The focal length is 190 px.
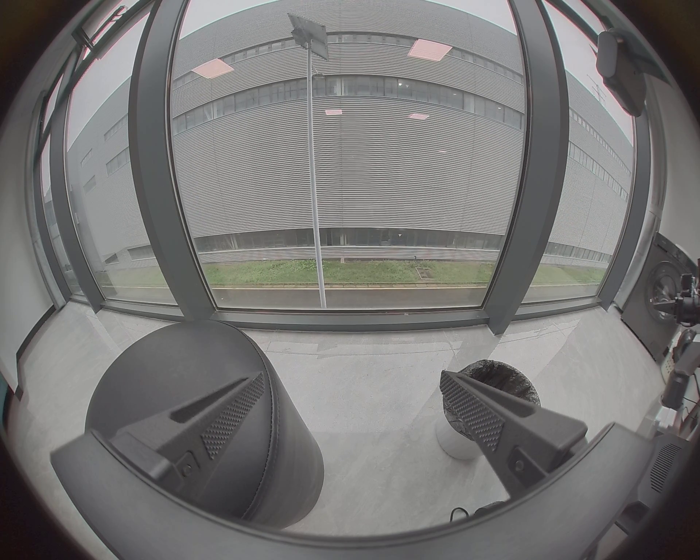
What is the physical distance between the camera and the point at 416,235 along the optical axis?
69.3 cm

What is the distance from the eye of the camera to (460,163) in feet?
1.800

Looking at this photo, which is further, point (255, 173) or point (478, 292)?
point (478, 292)

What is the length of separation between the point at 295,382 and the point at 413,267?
638 millimetres

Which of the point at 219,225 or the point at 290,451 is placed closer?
the point at 290,451

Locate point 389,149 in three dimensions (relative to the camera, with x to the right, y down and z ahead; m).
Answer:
(0.121, -0.431, 0.535)

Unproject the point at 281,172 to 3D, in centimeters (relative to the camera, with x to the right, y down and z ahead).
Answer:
(-23.9, -36.8, 56.1)

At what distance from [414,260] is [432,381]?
18.56 inches

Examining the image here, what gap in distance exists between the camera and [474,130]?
0.479 metres

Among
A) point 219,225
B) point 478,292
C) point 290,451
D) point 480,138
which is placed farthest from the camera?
point 478,292

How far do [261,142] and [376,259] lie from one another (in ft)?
1.956

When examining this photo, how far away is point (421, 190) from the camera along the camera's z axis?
60.5 cm

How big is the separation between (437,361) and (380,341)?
0.814 ft

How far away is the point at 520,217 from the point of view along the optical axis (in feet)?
1.939

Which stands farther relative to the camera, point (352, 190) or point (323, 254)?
point (323, 254)

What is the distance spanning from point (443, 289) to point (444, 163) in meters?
0.535

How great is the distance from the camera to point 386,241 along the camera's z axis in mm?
706

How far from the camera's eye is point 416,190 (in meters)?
0.605

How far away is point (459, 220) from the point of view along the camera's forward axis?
2.157 feet

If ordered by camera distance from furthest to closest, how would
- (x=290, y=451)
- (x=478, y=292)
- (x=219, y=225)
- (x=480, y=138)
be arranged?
(x=478, y=292) → (x=219, y=225) → (x=480, y=138) → (x=290, y=451)

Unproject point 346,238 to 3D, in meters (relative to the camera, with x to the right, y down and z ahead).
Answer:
(-0.021, -0.158, 0.696)

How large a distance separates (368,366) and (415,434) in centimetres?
28.6

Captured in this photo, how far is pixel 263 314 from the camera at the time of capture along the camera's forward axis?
0.842 m
